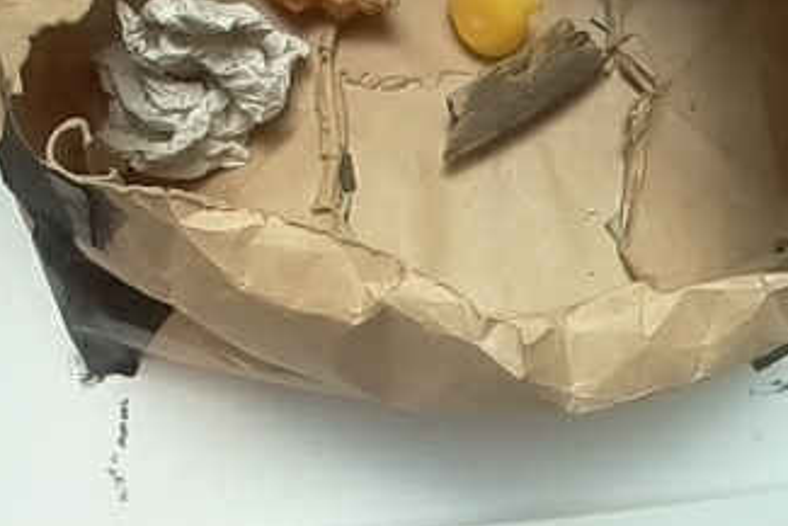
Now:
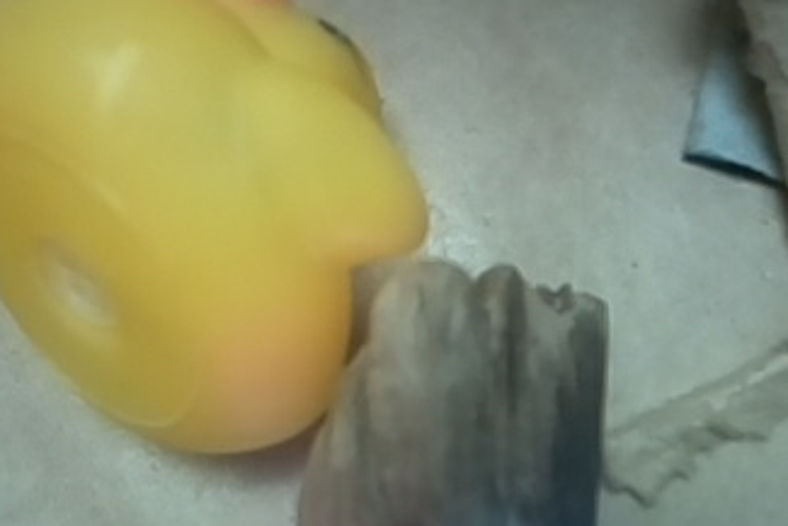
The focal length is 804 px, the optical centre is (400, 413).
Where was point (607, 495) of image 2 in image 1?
[539, 131]
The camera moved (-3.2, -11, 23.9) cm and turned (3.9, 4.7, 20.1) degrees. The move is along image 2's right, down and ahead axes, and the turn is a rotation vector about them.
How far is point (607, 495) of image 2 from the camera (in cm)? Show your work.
Same point in image 1: (539, 131)
Lens distortion: small
Corrected for the turn = (539, 131) rotated by (-3.9, -4.7, -20.1) degrees = (378, 173)
Shift in y = 173 − 495 = -322 px
Pixels from centre = 173 − 413 = -240 px
Depth = (focal length × move down − pixels from centre × move ahead) ÷ shift = (804 × (-11) − (-240) × 23.9) ÷ (-322) = (-8844 − (-5736)) ÷ (-322) = -3108 ÷ (-322) = 9.7 cm
